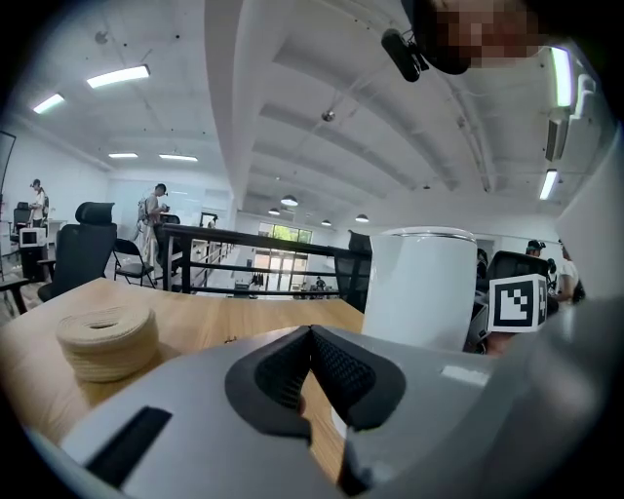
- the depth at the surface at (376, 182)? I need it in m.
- 4.877 metres
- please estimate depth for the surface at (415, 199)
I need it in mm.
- 4453 millimetres
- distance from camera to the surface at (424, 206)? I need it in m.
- 4.214 metres
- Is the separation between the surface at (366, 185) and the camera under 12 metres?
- yes
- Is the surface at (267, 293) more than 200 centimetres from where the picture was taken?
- no
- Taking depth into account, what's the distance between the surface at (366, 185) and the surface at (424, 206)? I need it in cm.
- 226.6 centimetres
